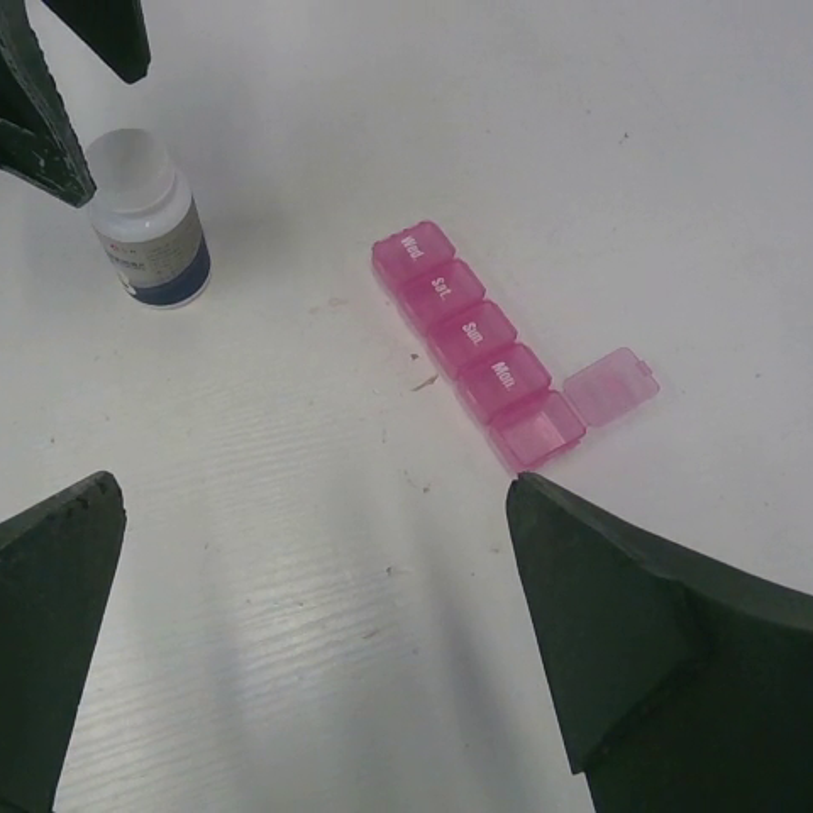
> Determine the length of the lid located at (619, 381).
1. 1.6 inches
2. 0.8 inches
1.
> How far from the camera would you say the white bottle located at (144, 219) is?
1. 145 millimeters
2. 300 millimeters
2.
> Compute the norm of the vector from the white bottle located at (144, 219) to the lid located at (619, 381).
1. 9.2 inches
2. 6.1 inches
1.
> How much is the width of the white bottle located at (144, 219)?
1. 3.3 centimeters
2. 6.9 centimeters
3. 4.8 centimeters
3.
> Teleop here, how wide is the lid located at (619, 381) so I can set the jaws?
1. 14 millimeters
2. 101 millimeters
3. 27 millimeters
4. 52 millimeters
3.
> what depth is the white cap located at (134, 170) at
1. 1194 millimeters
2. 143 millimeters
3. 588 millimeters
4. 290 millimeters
4.
